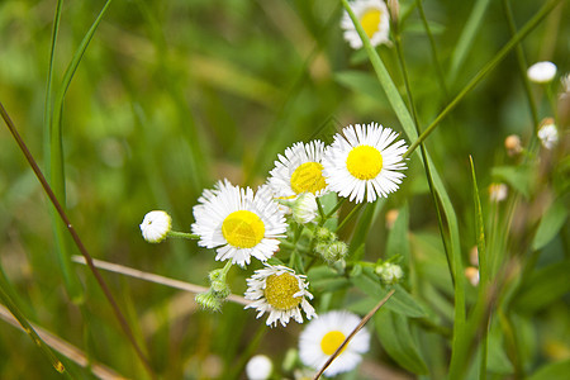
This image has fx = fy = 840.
Q: Distance between the narrow grass blade @ (479, 228) and the yellow disc floret @ (243, 229) please
A: 4.4 cm
Q: Distance between the green bud cluster @ (214, 291) and the thin brown twig @ (155, 278) please
A: 4.0 cm
Q: Distance between the white daisy flower @ (238, 223) and the green leaf @ (395, 300) please
A: 3.7 cm
